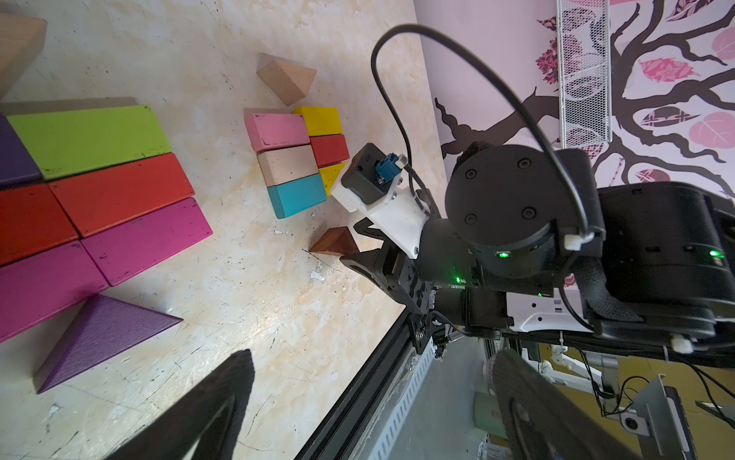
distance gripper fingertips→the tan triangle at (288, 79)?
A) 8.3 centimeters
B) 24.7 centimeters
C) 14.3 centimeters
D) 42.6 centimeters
B) 24.7 centimeters
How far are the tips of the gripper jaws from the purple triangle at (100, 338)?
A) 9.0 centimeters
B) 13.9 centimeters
B) 13.9 centimeters
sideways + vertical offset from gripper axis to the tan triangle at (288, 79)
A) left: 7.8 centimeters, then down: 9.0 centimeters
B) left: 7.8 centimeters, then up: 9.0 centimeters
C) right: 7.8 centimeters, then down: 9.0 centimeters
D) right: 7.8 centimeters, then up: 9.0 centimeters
B) left: 7.8 centimeters, then up: 9.0 centimeters
